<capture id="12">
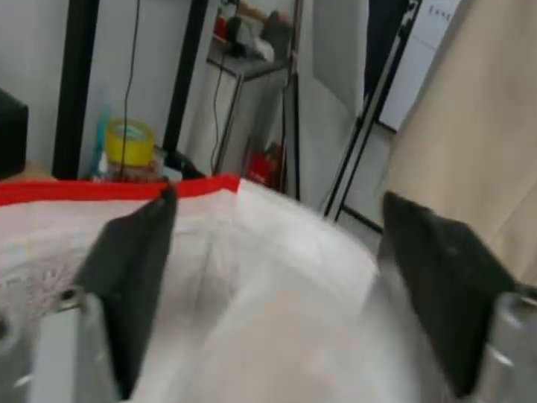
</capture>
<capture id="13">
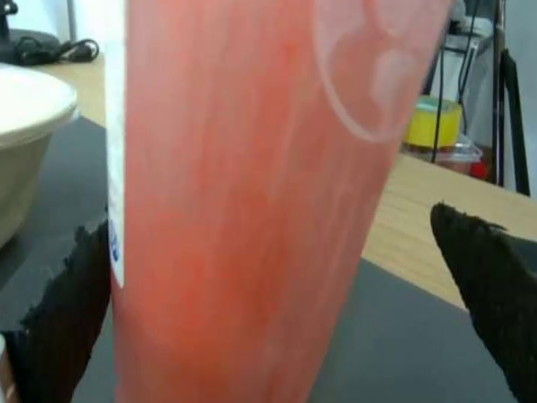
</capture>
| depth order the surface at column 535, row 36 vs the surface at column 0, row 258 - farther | The surface at column 535, row 36 |
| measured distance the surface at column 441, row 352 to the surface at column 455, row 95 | 1.35 m |
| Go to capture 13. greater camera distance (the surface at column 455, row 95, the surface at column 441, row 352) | The surface at column 455, row 95 |
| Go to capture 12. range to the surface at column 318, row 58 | 1.73 m |
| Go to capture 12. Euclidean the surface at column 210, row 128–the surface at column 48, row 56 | 0.92 m |
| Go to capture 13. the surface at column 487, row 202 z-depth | 0.36 m |
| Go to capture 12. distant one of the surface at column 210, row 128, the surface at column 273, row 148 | The surface at column 273, row 148 |
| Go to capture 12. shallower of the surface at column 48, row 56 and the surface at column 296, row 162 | The surface at column 48, row 56 |
